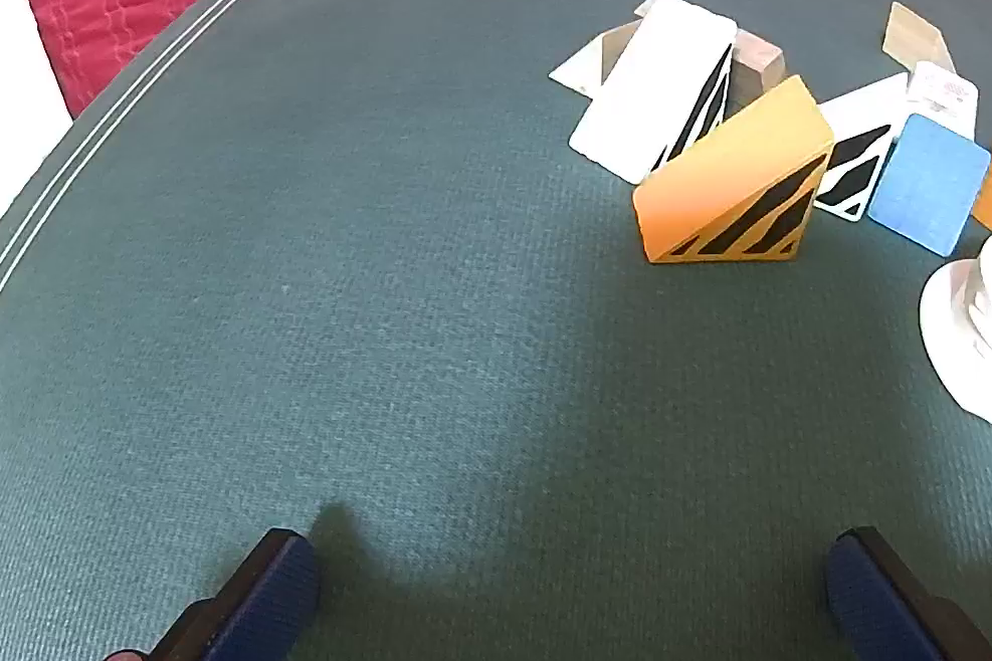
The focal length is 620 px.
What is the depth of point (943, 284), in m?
0.147
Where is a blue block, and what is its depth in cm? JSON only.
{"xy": [931, 181], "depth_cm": 15.9}
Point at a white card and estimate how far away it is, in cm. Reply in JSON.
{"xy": [863, 118], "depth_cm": 14.8}
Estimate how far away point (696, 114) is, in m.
0.172
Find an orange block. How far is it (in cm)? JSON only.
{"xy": [735, 199], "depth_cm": 14.3}
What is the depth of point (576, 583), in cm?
11.0
